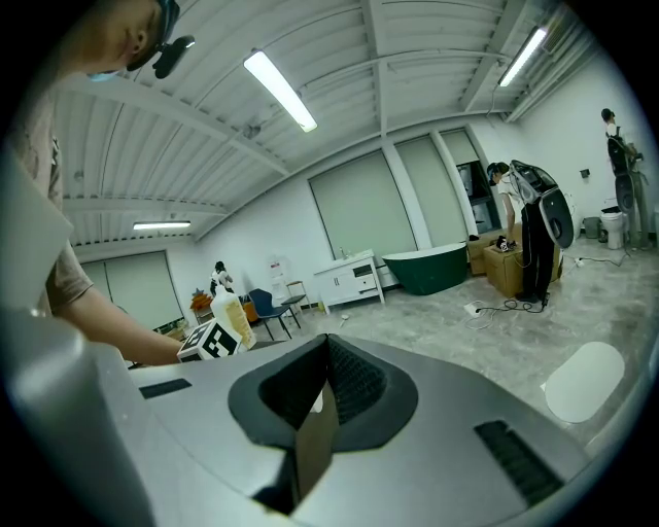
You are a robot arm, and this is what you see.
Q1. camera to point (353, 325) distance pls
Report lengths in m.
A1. roughly 1.995 m

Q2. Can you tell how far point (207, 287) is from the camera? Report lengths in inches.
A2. roughly 160.6 in

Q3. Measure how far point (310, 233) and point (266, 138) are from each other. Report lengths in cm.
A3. roughly 186.2 cm

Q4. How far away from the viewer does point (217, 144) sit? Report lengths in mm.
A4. roughly 1604 mm

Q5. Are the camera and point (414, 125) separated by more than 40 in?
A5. yes

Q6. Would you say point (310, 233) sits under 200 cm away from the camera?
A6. no

